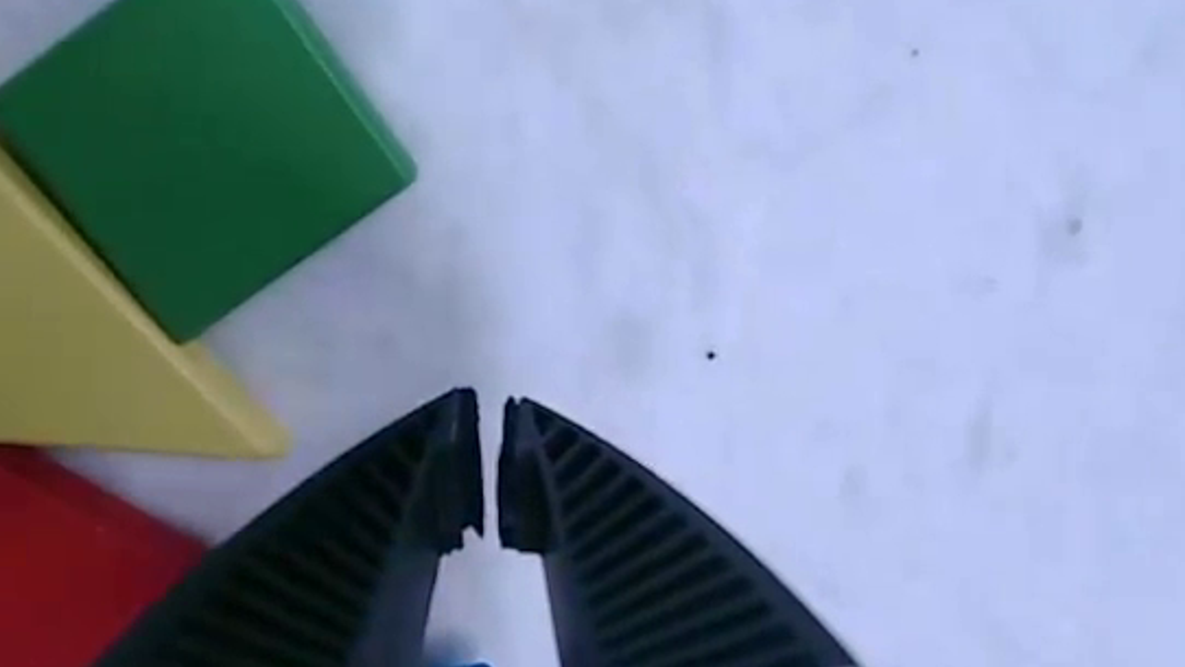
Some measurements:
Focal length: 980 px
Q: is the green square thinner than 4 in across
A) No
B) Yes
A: B
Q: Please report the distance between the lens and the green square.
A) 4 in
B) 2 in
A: A
